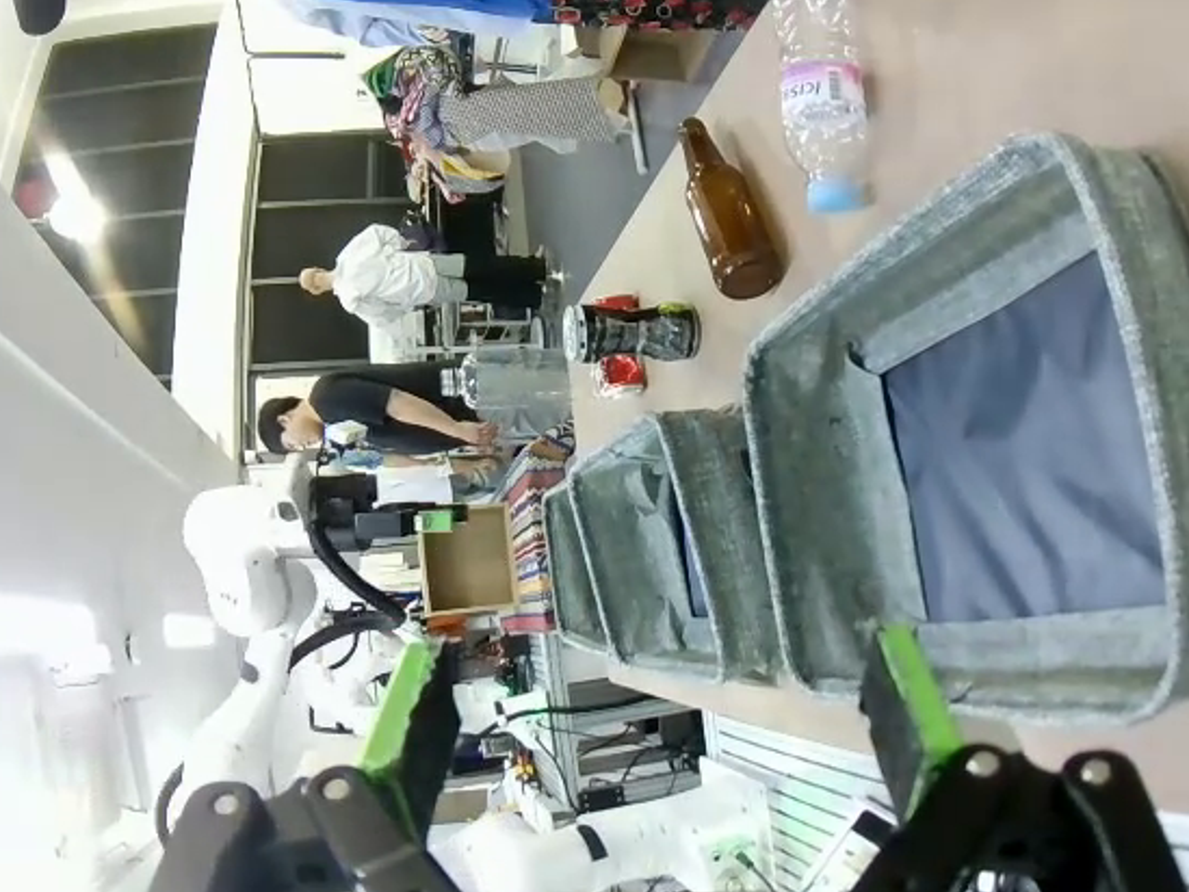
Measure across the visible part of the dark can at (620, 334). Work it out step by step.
Actual size ≈ 13.5 cm
Edge pixels: (564, 334), (700, 334)
Size in pixels = 700 − 564 = 136 px
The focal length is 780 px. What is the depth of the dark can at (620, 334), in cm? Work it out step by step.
Depth = focal length × actual size / size in pixels = 780 × 13.5 / 136 = 77.4 cm
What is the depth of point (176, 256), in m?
4.583
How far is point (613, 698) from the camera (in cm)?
258.5
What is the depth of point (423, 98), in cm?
242.6
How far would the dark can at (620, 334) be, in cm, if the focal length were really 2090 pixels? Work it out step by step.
Depth = focal length × actual size / size in pixels = 2090 × 13.5 / 136 = 207.5 cm
